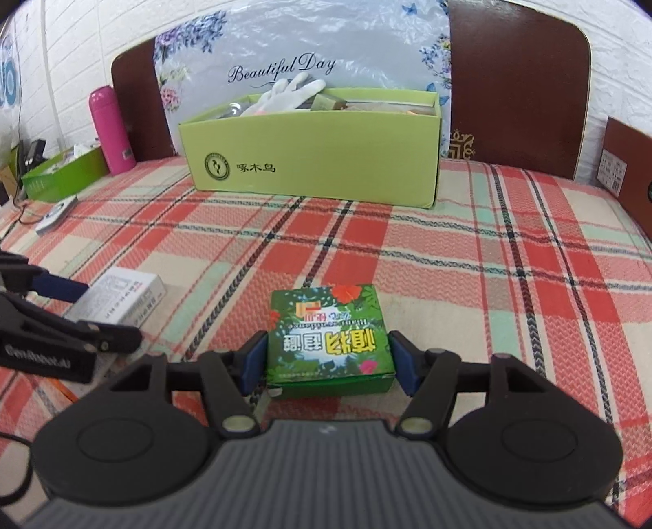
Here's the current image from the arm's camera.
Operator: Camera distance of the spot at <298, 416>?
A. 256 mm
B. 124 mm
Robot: B
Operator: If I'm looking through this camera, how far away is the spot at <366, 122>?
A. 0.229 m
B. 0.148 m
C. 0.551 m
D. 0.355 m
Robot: A
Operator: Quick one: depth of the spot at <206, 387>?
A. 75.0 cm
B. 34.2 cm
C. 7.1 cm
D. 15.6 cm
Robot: C
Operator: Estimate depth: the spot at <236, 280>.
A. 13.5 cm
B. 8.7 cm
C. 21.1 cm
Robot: C
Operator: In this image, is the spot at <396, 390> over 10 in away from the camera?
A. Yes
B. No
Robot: B
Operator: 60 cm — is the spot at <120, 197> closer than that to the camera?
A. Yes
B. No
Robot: A
